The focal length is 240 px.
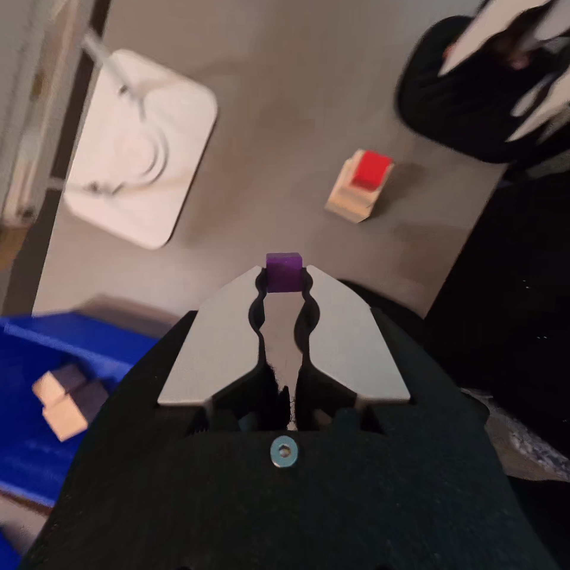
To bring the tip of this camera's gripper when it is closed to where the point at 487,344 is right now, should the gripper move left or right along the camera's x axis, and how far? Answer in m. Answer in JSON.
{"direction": "right", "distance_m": 0.297}

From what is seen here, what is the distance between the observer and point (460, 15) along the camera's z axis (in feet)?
0.909

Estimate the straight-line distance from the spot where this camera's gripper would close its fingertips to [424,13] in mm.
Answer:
397

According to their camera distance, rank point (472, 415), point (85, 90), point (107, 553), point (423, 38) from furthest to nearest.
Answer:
point (85, 90) → point (423, 38) → point (472, 415) → point (107, 553)

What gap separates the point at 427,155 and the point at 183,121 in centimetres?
33.1

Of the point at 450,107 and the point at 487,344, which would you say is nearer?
the point at 450,107

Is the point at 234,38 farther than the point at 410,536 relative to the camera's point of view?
Yes

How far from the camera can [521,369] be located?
0.312m

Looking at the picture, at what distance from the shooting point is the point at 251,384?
2.76 inches

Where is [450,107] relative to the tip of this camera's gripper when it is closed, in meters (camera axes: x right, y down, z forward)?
(0.200, -0.206, 0.144)

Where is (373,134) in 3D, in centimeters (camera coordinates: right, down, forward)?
(11.7, -19.8, 31.6)

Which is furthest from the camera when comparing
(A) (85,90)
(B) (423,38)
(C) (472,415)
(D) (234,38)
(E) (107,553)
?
(A) (85,90)

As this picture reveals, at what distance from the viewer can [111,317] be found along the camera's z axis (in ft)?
1.234

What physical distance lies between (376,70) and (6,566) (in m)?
0.966

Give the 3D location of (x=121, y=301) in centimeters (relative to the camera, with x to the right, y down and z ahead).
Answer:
(-25.4, 2.6, 37.2)

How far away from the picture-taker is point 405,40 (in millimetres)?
299

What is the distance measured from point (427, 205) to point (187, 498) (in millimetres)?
379

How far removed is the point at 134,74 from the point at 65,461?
0.552 metres

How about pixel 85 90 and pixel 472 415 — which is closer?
pixel 472 415

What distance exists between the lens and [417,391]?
0.065 meters

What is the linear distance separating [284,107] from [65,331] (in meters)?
0.409

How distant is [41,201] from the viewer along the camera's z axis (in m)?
0.200

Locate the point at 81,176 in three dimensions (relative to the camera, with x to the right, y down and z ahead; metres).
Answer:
(-0.293, -0.157, 0.345)

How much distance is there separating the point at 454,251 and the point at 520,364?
0.169 meters

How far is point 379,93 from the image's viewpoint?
30.9 cm

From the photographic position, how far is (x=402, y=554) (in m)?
0.038

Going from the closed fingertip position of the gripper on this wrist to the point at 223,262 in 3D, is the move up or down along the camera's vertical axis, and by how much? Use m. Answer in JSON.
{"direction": "up", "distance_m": 0.025}
